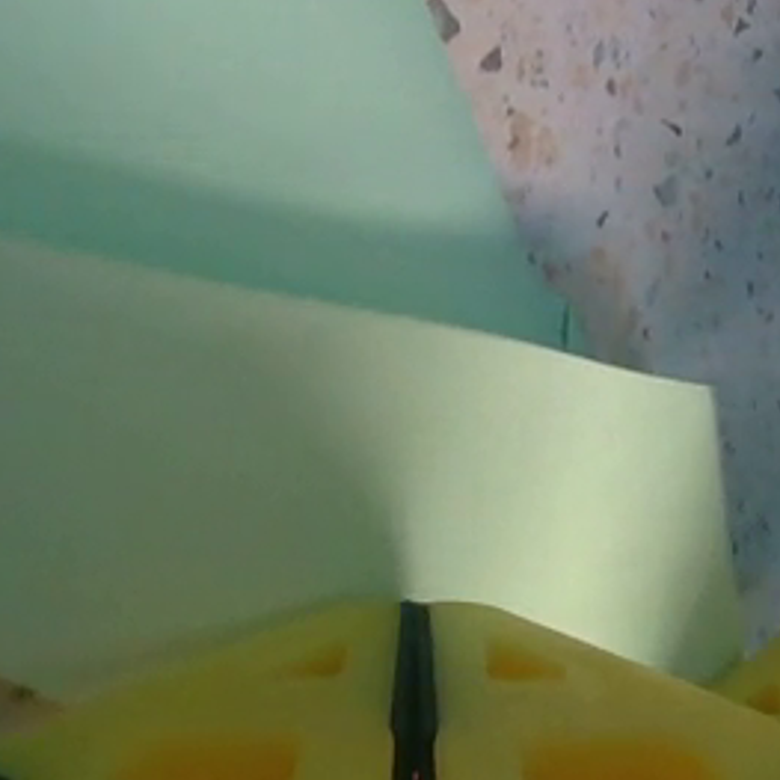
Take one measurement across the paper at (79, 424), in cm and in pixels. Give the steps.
True size: about 3.0 cm
Edge pixels: (18, 681), (118, 266)
Size in pixels = sqrt((118 - 18)^2 + (681 - 266)^2) = 427 px
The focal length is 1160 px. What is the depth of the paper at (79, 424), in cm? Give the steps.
Depth = focal length * true size / size in pixels = 1160 * 3.0 / 427 = 8.1 cm
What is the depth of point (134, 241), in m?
0.083
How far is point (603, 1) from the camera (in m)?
0.121
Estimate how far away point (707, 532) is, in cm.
12.7
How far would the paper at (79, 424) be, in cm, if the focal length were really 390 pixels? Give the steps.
Depth = focal length * true size / size in pixels = 390 * 3.0 / 427 = 2.7 cm
